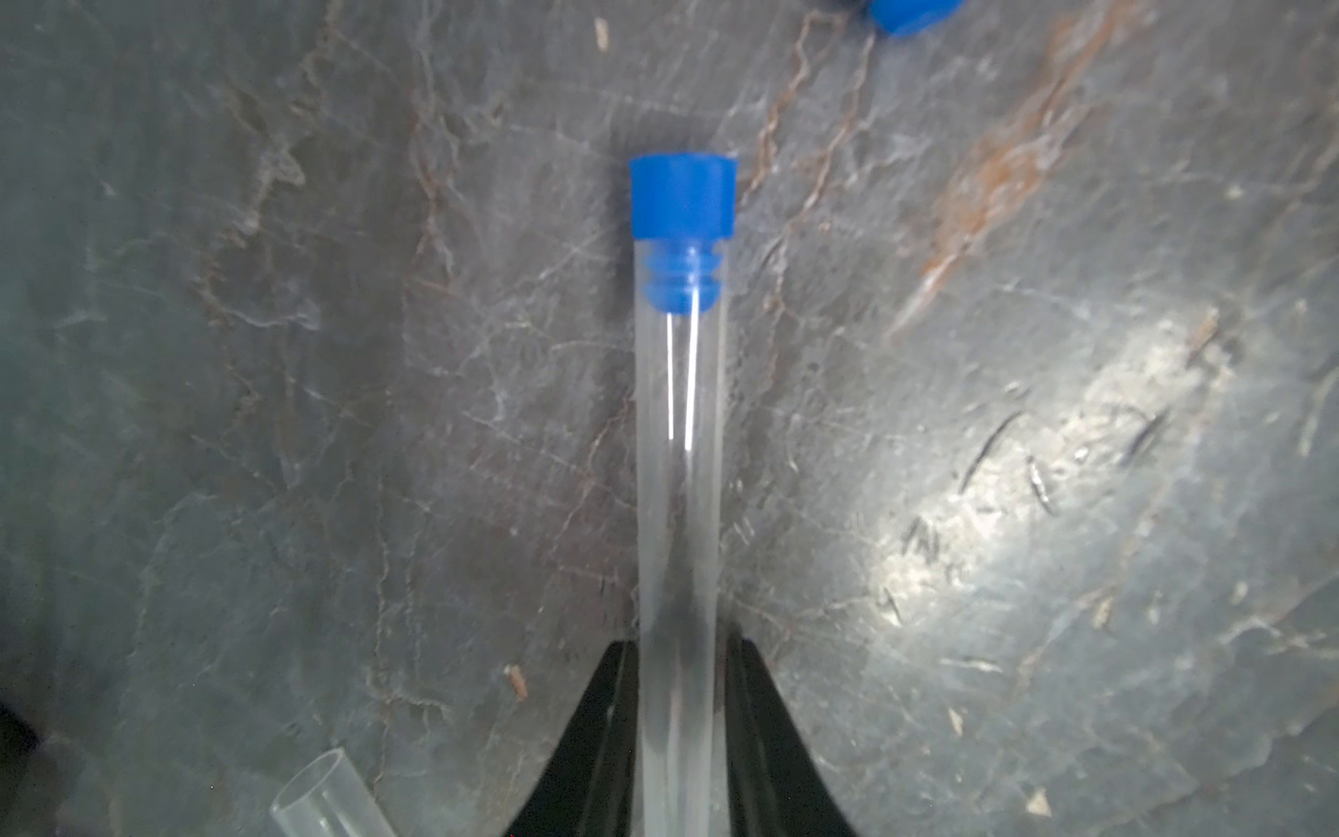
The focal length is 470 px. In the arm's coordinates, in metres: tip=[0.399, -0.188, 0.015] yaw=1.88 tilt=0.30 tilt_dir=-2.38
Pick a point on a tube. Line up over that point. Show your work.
Tube: at (323, 803)
Spot straight below the gripper: (678, 670)
Error right in the image: about -0.093 m
Error up in the image: about -0.049 m
Image right, in the arm's axes = (cos(yaw), sin(yaw)) = (cos(1.88), sin(1.88)) = (-0.304, 0.953)
Image up, in the arm's axes = (-sin(yaw), cos(yaw)) = (-0.953, -0.304)
Move = error right * image right + error up * image up = -0.093 * (-0.304, 0.953) + (-0.049) * (-0.953, -0.304) = (0.075, -0.074) m
New position = tip + move = (0.399, -0.188) + (0.075, -0.074) = (0.474, -0.262) m
Distance to move = sqrt(0.075^2 + (-0.074)^2) = 0.105 m
Lined up to begin with (within 0.02 m)? 0.105 >= 0.02, so no
